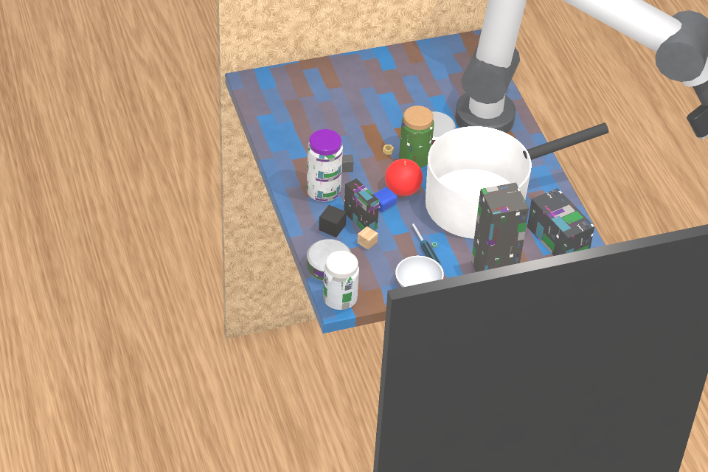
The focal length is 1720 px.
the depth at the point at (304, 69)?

3.66 m

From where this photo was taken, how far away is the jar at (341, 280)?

3.13 m

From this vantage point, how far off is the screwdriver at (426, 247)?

3.29 m

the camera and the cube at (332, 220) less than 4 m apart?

yes

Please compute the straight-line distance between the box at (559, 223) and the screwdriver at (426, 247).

0.26 m

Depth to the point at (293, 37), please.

3.63 m

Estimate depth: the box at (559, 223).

3.26 m

